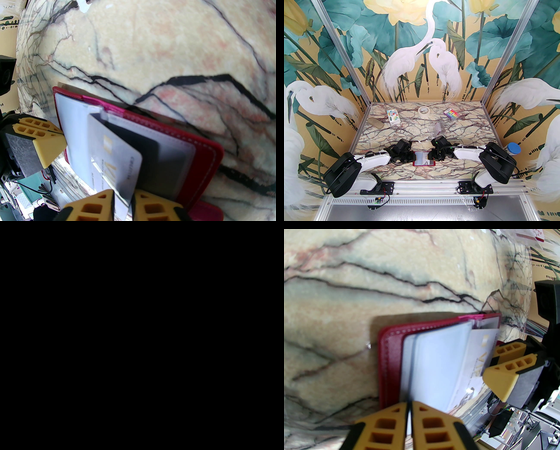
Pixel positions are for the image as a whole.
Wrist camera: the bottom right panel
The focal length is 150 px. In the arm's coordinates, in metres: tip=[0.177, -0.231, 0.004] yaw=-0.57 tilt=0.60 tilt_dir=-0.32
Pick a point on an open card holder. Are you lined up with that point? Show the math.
Open card holder: at (389, 358)
Spot straight below the gripper: (401, 401)
Error right in the image ~ -0.010 m
Error up in the image ~ 0.040 m
Image right, in the arm's axes = (cos(yaw), sin(yaw)) = (cos(-0.57), sin(-0.57)) = (0.842, -0.540)
Image up, in the arm's axes = (-sin(yaw), cos(yaw)) = (0.540, 0.842)
Move = error right * image right + error up * image up = -0.010 * (0.842, -0.540) + 0.040 * (0.540, 0.842) = (0.013, 0.039) m
Target = tip + move = (0.177, -0.231) + (0.013, 0.039) = (0.190, -0.192) m
Length of the move = sqrt(0.013**2 + 0.039**2) = 0.041 m
Lined up (within 0.02 m)? 0.041 >= 0.02, so no
